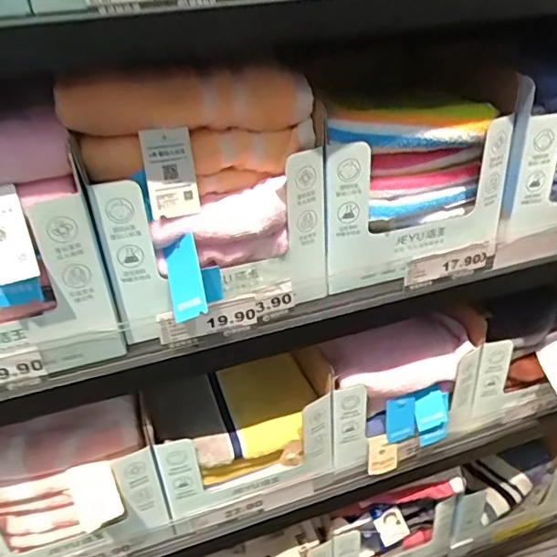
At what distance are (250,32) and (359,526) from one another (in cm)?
65.0

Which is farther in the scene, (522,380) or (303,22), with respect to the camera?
(522,380)

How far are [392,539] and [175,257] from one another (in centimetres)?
55.6

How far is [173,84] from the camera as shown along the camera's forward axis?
0.377 meters

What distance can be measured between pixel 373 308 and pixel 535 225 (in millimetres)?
199

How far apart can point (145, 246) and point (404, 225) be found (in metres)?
0.256

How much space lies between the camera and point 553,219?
556mm

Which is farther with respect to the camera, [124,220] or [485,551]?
[485,551]

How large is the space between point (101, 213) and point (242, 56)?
0.528ft

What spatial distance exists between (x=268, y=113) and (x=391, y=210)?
156 mm

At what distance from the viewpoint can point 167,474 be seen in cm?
55.5

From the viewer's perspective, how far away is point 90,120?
393mm

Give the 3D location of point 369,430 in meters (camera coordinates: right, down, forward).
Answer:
(0.112, 0.187, 0.642)

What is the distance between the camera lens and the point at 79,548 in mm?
564

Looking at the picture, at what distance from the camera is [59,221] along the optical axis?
389mm

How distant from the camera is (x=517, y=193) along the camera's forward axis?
52.8 centimetres

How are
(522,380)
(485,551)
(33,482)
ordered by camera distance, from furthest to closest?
1. (485,551)
2. (522,380)
3. (33,482)

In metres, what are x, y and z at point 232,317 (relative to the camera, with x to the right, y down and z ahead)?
(-0.043, 0.036, 0.483)

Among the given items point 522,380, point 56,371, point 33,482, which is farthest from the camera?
point 522,380

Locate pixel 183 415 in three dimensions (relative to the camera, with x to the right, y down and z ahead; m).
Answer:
(-0.104, 0.148, 0.568)

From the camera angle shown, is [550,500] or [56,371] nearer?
[56,371]

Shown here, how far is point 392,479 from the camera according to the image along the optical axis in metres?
0.678

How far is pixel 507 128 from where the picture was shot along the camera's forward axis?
0.498 meters
